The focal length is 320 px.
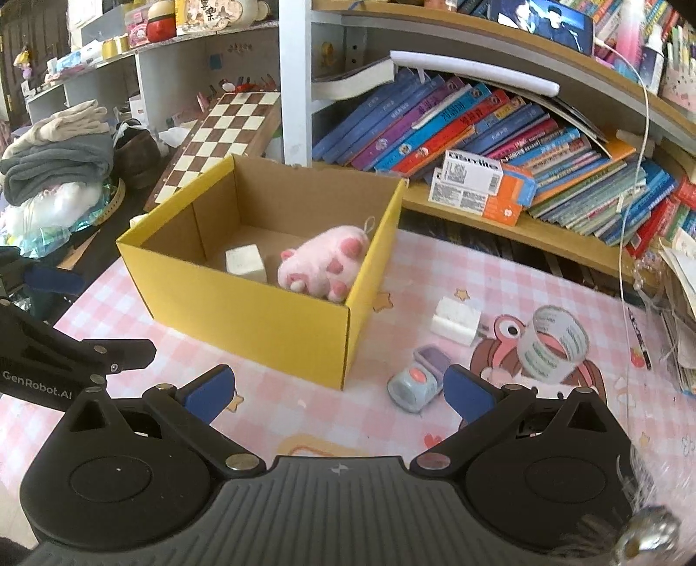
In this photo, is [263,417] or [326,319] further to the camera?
[263,417]

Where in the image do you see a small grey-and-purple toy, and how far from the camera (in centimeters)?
(416, 379), 26.1 centimeters

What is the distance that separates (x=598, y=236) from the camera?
44.3 cm

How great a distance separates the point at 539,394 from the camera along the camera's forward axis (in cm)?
28.7

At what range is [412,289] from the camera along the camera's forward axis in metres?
0.393

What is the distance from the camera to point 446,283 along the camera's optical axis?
0.403 meters

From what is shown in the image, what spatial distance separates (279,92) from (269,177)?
0.655 ft

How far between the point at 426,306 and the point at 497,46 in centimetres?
41.2

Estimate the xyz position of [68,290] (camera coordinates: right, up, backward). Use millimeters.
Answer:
(-207, 0, -186)

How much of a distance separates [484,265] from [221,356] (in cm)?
36.7

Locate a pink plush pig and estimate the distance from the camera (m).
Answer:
(322,261), 0.330 m

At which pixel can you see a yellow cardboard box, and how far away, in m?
(244, 314), 0.256 m

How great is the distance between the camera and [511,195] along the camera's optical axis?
1.350 feet

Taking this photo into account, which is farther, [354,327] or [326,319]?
[354,327]

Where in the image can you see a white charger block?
[455, 320]

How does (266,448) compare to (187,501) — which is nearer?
(187,501)

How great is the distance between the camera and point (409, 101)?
0.429 metres

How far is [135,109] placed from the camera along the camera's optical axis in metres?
0.610

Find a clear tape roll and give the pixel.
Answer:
[553,344]

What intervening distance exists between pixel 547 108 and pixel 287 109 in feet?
1.274

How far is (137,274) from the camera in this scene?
0.283 meters

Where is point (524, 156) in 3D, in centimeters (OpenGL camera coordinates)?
(28.7, 20.4, -40.7)

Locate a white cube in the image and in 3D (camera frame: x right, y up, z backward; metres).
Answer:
(246, 261), at (-0.107, 0.033, -0.370)
